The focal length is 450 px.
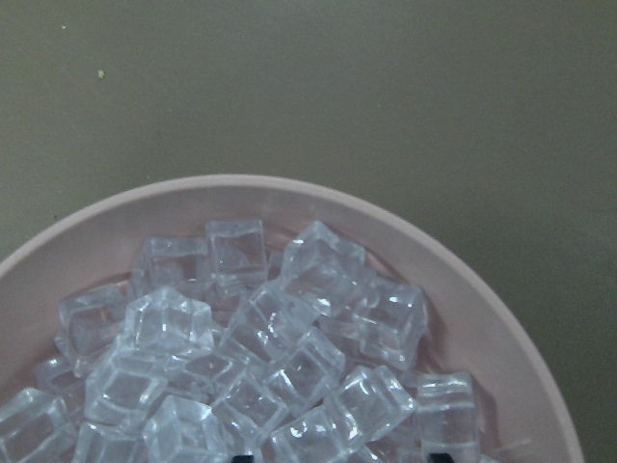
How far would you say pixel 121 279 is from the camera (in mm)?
161

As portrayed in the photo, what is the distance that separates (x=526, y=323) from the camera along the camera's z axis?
0.223 meters

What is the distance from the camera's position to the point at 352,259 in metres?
0.163

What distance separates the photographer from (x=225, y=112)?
23.6 centimetres

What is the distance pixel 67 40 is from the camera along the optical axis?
0.791ft

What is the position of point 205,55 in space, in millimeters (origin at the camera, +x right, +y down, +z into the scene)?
(-55, -95, 239)

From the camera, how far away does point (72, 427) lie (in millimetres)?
155

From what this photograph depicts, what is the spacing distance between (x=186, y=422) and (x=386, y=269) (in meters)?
0.090

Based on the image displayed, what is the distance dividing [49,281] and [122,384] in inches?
1.70

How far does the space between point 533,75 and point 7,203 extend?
283 millimetres

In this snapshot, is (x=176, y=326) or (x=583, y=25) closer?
(x=176, y=326)

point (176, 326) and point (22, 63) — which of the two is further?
point (22, 63)

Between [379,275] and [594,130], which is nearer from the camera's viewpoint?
[379,275]

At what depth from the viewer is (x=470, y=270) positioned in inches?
8.83

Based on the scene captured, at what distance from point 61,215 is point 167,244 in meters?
0.107

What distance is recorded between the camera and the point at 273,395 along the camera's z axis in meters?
0.160

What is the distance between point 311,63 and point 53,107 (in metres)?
0.139

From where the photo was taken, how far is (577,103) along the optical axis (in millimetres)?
234

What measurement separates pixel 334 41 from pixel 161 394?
190 millimetres

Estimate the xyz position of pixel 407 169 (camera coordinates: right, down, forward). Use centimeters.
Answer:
(5.1, -3.3, 23.1)

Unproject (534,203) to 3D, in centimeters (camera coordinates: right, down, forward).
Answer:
(11.5, -1.6, 22.9)
